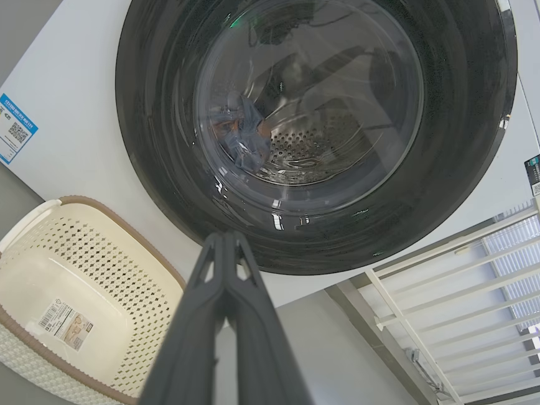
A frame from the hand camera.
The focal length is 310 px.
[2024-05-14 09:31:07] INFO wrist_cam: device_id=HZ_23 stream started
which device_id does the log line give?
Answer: HZ_23
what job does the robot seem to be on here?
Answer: laundry, likely loading or unloading a washer
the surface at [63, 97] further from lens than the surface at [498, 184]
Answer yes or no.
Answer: No
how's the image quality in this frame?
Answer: Lighting is bright enough and the scene is fairly clear, though the glass has reflections and the image looks a bit soft.
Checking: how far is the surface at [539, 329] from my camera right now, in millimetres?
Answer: Around 1370 mm
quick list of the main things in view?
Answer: front-load washer, plastic basket, white rails, gripper
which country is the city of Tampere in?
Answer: Tampere is in Finland.
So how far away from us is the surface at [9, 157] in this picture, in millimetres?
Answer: Around 416 mm
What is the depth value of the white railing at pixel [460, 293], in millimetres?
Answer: Around 1291 mm
